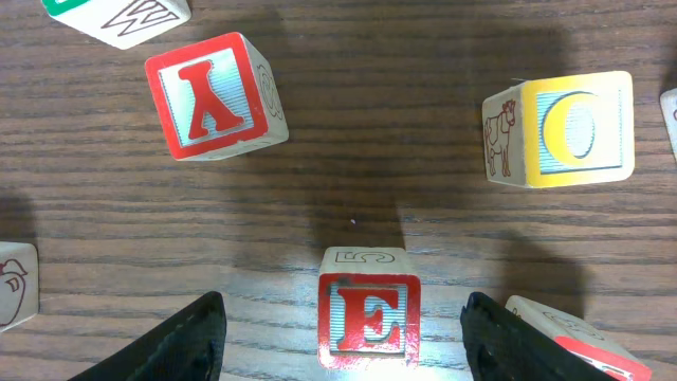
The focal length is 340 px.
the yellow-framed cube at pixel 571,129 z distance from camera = 93 millimetres
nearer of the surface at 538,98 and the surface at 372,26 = the surface at 538,98
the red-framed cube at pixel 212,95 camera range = 96 millimetres
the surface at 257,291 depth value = 132 millimetres
